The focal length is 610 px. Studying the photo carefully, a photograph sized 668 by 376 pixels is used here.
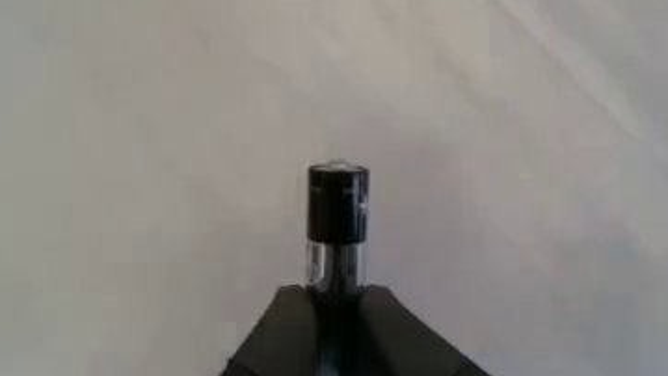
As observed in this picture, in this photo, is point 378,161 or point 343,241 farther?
point 378,161

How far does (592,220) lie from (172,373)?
0.344 feet

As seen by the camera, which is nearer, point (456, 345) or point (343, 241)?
point (343, 241)

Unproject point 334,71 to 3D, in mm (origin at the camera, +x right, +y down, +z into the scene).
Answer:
(0, -27, 142)

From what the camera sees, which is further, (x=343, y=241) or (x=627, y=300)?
(x=627, y=300)

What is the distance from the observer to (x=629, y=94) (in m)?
0.137

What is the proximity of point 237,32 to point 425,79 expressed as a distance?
0.046 meters

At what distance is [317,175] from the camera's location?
0.102 metres

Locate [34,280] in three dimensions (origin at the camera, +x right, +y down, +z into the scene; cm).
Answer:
(-7.8, 2.4, 14.9)

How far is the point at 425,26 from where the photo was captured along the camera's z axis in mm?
140

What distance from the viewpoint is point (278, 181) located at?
143 millimetres

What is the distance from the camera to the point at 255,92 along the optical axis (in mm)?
144

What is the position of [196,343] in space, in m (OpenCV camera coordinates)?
(-0.034, 0.038, 0.146)

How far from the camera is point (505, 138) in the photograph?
5.47 inches

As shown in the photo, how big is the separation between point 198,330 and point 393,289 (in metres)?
0.049

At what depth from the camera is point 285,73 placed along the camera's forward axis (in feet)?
0.469

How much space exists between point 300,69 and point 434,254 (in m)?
0.053

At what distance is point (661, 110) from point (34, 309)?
0.512 ft

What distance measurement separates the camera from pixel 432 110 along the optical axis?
14.0cm

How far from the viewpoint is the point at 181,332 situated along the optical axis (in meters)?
0.146

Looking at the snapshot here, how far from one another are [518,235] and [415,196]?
24mm
